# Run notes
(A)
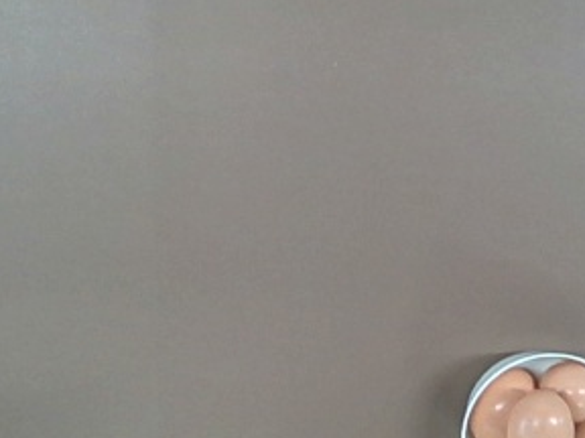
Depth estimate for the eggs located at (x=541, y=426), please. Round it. 50cm
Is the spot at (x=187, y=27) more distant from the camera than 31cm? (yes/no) yes
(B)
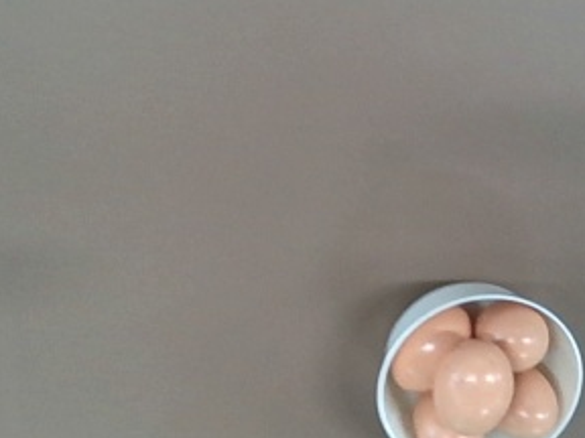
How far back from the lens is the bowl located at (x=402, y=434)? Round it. 46cm
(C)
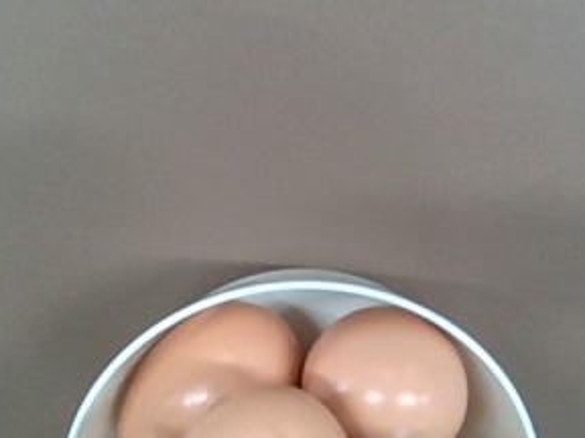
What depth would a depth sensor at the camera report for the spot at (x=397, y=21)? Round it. 21cm
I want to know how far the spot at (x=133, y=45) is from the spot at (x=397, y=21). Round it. 7cm
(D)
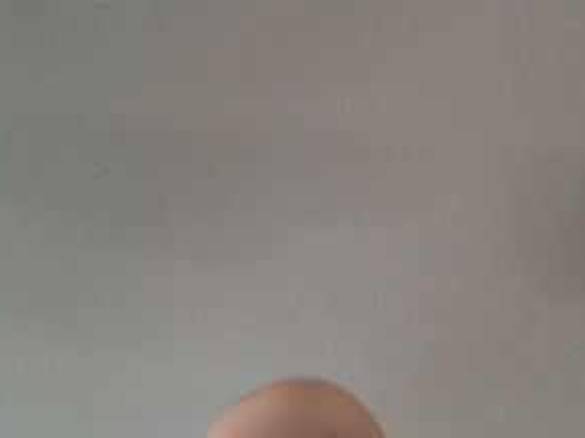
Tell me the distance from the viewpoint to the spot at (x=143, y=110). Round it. 33cm
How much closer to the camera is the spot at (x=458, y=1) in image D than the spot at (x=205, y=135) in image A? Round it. 30cm
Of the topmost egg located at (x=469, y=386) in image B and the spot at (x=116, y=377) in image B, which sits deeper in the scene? the spot at (x=116, y=377) in image B
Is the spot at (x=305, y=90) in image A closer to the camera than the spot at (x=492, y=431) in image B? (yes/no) no
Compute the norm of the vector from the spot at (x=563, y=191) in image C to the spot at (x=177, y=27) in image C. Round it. 12cm
